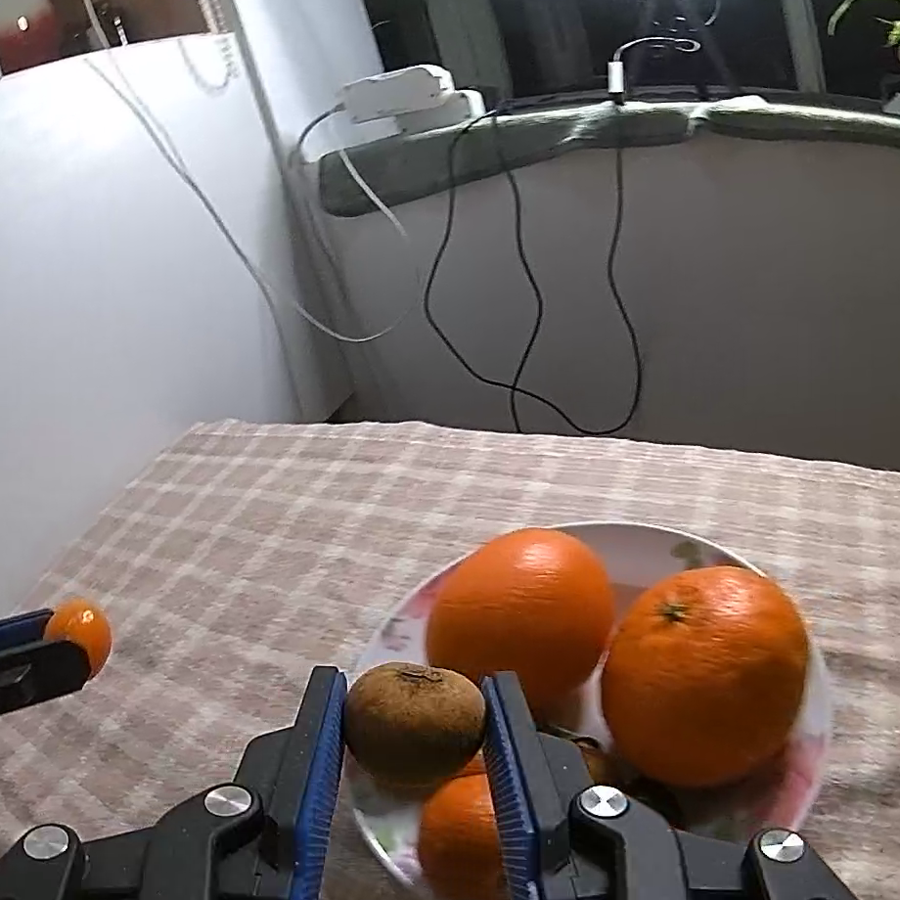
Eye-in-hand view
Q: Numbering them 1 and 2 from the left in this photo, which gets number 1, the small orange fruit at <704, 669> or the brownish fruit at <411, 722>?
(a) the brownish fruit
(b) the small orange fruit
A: (a) the brownish fruit
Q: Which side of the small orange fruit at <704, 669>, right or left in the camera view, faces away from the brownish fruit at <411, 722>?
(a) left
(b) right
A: (b) right
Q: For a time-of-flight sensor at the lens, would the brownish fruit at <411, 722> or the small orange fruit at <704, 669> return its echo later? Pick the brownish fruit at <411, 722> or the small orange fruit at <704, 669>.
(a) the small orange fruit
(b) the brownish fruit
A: (a) the small orange fruit
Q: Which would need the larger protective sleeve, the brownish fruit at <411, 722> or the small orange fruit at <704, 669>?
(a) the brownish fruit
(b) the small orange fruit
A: (b) the small orange fruit
